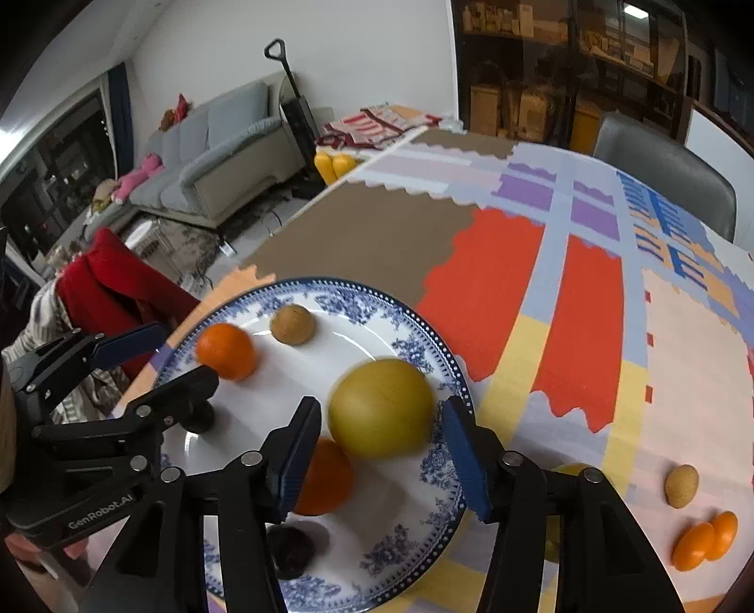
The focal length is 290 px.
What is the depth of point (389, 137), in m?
0.999
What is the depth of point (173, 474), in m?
0.057
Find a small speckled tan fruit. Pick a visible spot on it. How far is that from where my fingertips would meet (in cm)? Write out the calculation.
Where the fingertips would meet: at (384, 405), depth ≈ 12.9 cm
Small speckled tan fruit: at (291, 326), depth ≈ 17.0 cm
Forward = object depth - fingertip depth = 17.0 - 12.9 = 4.1 cm
Right of the fingertips ≈ -5.5 cm
Down from the fingertips ≈ -3.6 cm
Distance = √(forward² + right² + down²) = √(4.1² + (-5.5)² + (-3.6)²) = 7.7 cm
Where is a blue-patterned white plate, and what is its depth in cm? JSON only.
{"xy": [401, 514], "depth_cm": 11.5}
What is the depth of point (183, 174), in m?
1.092
